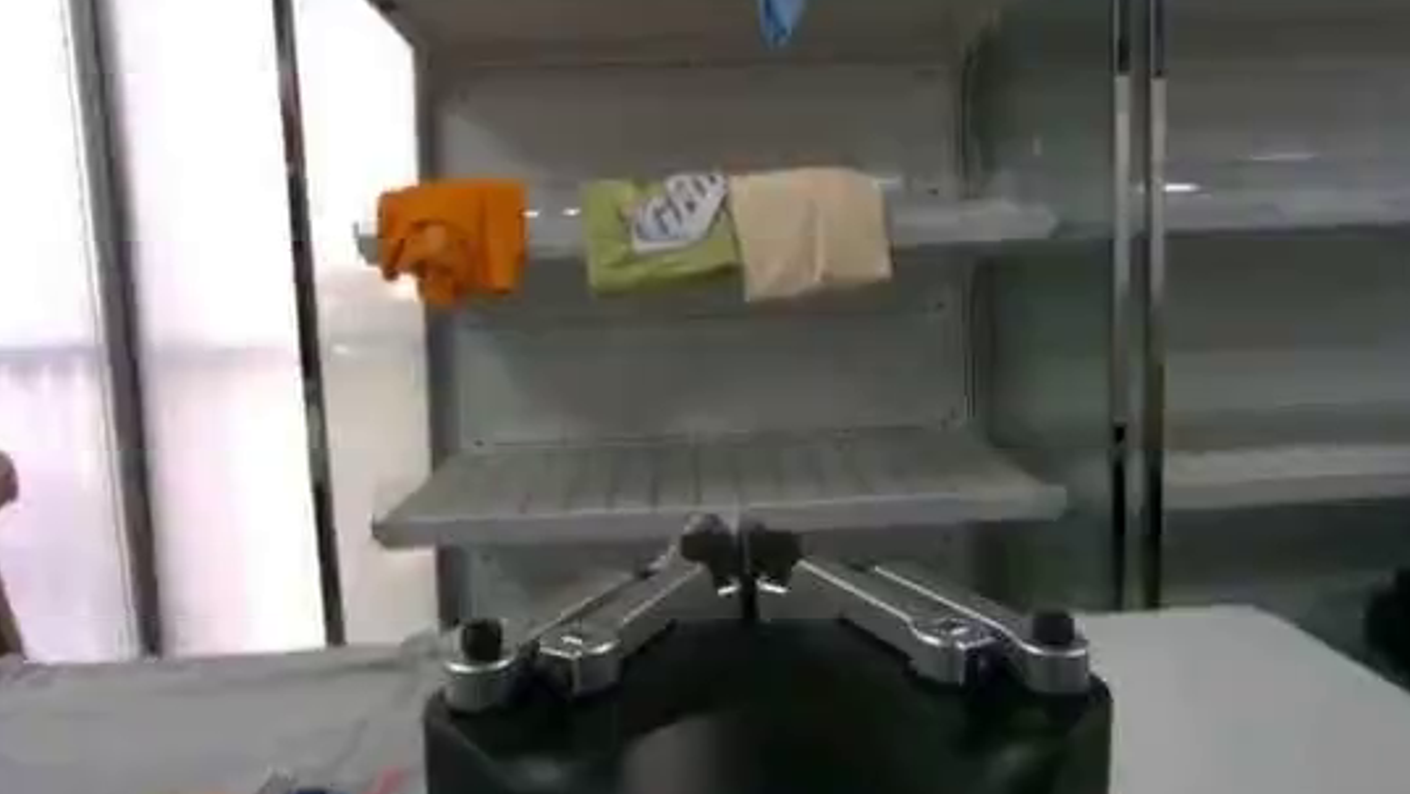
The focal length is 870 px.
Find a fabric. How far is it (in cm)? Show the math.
Location: (808, 216)
Edge pixels: (741, 239), (884, 222)
Apparent size = √((884 − 741)² + (239 − 222)²) = 144 px
Actual size ≈ 18.3 cm
Distance = focal length × actual size / apparent size = 870 × 18.3 / 144 = 110.6 cm
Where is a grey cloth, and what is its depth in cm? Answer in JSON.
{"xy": [35, 742], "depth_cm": 47.8}
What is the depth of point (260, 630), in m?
1.77
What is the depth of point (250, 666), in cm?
55.9
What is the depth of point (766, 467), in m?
1.29
